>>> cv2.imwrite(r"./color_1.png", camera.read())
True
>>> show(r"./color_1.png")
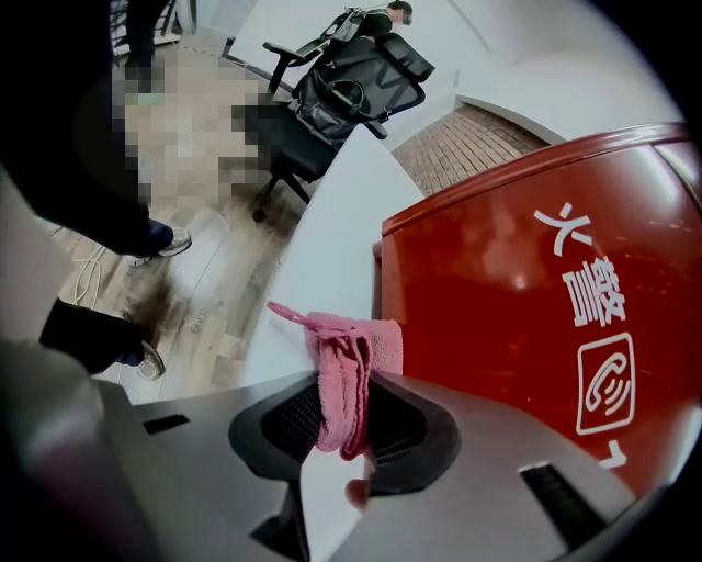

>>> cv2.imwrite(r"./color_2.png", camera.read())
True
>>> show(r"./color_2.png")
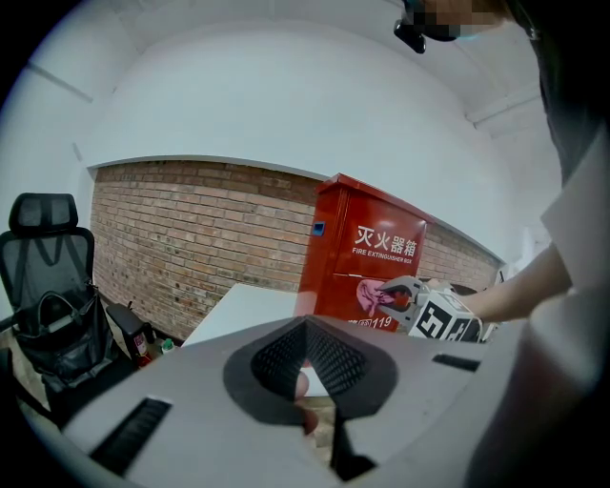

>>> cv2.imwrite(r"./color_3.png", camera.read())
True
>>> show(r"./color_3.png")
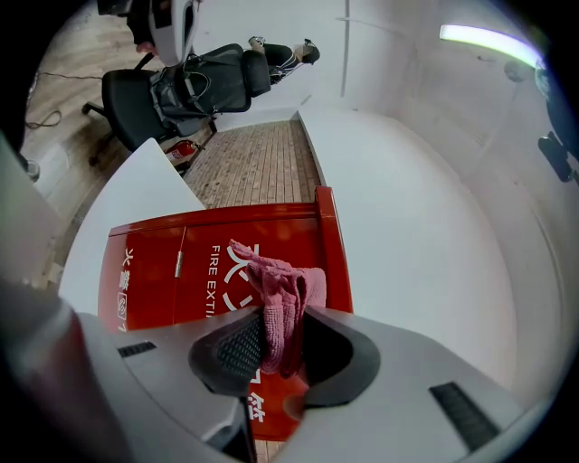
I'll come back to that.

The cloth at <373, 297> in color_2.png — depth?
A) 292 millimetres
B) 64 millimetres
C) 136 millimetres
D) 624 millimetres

A) 292 millimetres

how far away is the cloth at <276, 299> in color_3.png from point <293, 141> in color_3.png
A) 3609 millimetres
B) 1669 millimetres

B) 1669 millimetres

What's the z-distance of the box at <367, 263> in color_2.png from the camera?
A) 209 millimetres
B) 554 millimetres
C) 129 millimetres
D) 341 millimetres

D) 341 millimetres

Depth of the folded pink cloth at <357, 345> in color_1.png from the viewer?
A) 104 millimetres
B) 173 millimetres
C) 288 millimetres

A) 104 millimetres

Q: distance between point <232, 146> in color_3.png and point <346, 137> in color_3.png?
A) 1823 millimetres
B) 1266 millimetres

B) 1266 millimetres

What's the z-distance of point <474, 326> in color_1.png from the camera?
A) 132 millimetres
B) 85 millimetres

B) 85 millimetres

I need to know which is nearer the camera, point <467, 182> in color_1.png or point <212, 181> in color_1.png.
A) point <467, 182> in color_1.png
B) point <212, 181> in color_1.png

A) point <467, 182> in color_1.png

